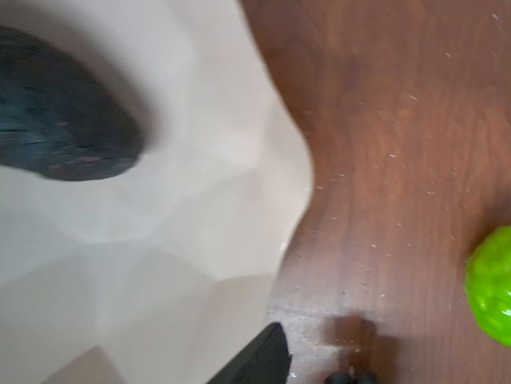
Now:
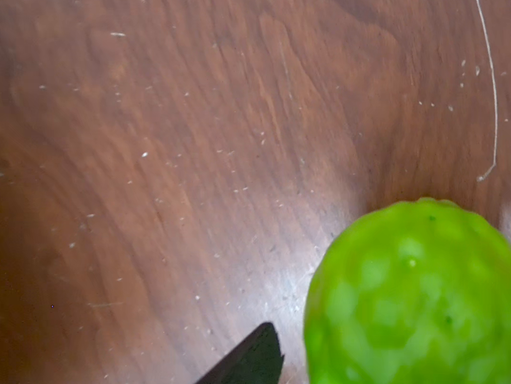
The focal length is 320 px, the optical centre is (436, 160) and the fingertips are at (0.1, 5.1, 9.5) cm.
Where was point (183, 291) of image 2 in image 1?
[367, 239]
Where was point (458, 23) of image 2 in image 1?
out of view
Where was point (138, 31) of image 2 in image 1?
[424, 101]
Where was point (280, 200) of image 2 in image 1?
[447, 206]
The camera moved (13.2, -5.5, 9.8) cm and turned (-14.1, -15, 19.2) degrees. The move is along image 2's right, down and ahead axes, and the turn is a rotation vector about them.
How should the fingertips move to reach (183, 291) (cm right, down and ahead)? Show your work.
Match in image 1: (367, 239)
Lens distortion: small
Without the rotation = (367, 239) rotated by (14.1, 15, -19.2) degrees = (467, 163)
Parallax in x = 467 - 183 = 284 px
Pixels from centre = 467 - 436 = 31 px
Depth = (focal length * move right - pixels from centre * move ahead) / parallax = (320 * 13.2 - 31 * 9.8) / 284 = (4224 - 303.8) / 284 = 3920.2 / 284 = 13.8 cm
Right of the camera: about -11.0 cm
Down from the camera: about 5.3 cm
Offset = (right, down, depth) - fingertips = (-11.0, 5.3, 13.8) - (0.1, 5.1, 9.5) = (-11.1, 0.2, 4.3) cm
Between the fingers? no
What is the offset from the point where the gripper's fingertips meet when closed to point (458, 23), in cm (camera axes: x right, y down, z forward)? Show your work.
Match in image 1: out of view, so can't triangulate
Estimated depth: about 11.4 cm
Right of the camera: about 0.8 cm
Down from the camera: about -4.5 cm
Offset = (right, down, depth) - fingertips = (0.8, -4.5, 11.4) - (0.1, 5.1, 9.5) = (0.7, -9.6, 1.9) cm
Between the fingers? no
